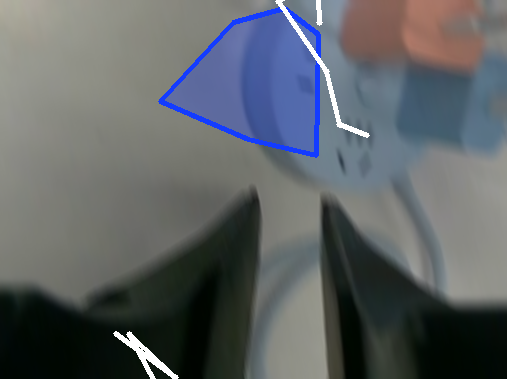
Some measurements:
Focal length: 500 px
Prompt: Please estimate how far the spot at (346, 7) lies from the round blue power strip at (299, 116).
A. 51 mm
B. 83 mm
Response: A. 51 mm

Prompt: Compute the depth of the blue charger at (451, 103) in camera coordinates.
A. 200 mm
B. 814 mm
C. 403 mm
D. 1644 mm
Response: A. 200 mm

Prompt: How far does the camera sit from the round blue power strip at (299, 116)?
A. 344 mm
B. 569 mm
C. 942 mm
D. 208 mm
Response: D. 208 mm

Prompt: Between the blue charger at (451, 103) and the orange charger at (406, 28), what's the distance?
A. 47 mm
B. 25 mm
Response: A. 47 mm

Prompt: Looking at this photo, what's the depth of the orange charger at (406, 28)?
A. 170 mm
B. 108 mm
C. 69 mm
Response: A. 170 mm

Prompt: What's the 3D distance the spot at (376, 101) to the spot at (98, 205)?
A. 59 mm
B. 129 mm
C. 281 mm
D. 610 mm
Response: B. 129 mm

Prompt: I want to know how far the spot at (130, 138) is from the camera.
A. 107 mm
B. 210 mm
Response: B. 210 mm

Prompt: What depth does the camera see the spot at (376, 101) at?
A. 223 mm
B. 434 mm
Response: A. 223 mm

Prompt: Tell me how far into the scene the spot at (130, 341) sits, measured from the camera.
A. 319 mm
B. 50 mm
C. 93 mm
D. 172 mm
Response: B. 50 mm

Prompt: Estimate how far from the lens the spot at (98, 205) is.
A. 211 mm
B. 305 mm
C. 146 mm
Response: A. 211 mm

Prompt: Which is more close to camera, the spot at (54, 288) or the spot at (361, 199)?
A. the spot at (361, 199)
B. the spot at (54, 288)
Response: B. the spot at (54, 288)

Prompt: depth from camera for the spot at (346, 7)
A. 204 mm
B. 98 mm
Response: A. 204 mm

